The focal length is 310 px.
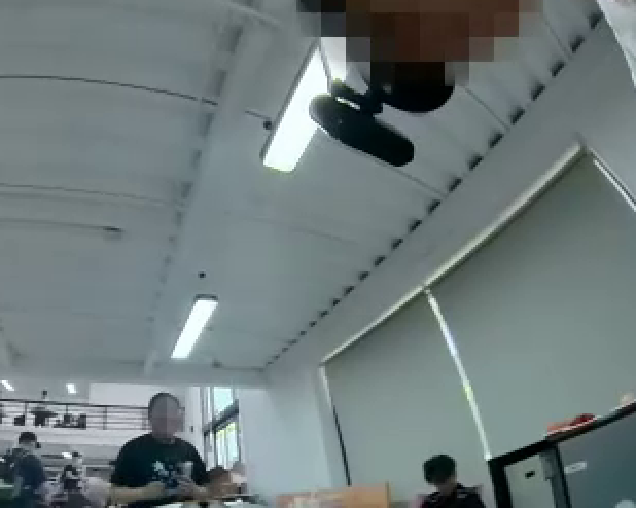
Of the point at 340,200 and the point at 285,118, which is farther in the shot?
the point at 340,200

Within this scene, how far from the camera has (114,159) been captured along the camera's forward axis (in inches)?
65.67

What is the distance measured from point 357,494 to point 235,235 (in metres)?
2.689

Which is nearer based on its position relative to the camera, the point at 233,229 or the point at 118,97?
the point at 118,97

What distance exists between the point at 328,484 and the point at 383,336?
1826 millimetres

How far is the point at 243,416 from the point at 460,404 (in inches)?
134.02

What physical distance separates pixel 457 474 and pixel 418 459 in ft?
1.360

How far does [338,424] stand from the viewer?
3493 mm

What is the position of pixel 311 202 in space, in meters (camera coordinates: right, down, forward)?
(-0.039, -0.379, 2.440)

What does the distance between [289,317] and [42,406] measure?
3.923m

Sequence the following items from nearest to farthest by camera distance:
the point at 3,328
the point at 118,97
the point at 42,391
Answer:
the point at 118,97, the point at 3,328, the point at 42,391

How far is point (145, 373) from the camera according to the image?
3.473 meters

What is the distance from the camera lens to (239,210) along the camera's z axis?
228.5cm

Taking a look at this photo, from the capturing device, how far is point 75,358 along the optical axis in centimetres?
303.9

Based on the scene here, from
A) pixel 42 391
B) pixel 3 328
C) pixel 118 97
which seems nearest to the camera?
pixel 118 97

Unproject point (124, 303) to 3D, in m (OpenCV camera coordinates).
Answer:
(-1.843, 0.403, 2.617)

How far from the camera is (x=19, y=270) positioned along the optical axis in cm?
185.8

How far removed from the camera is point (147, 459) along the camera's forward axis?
1.086 m

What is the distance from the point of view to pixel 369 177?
2433 mm

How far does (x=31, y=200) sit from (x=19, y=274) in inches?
35.09

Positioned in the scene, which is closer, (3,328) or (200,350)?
(3,328)

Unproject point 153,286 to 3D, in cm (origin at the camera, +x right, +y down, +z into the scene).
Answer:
(-146.8, 24.3, 257.8)

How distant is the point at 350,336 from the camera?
3.417 m
